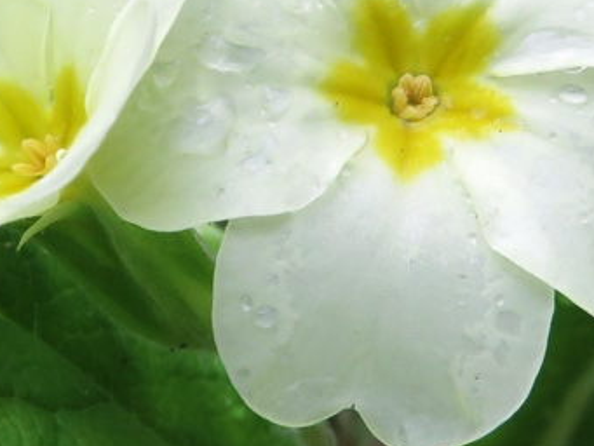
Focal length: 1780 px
Q1. How wide is the flower petal at x=380, y=314, for grasping purposes?
A1. 0.015 meters

Q2. Estimate the distance from the camera to the flower petal at x=380, y=314.
(a) 0.078 meters
(b) 0.152 meters
A2. a

Q3. Guess how far the yellow flower center at x=418, y=81 is from the lens.
(a) 0.088 meters
(b) 0.140 meters
A3. a

